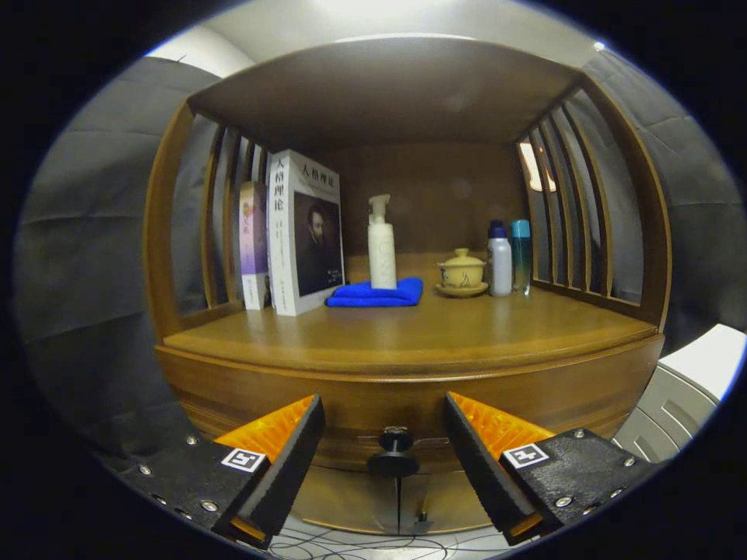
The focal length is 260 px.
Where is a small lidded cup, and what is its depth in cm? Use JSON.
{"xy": [461, 272], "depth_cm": 37.5}
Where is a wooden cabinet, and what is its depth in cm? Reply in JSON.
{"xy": [412, 389], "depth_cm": 16.3}
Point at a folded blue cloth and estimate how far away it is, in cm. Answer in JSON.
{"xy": [377, 294], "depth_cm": 37.1}
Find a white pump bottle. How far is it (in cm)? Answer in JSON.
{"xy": [381, 243], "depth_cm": 40.6}
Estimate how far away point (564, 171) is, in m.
0.28
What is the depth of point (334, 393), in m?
0.17
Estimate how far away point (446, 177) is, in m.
0.47
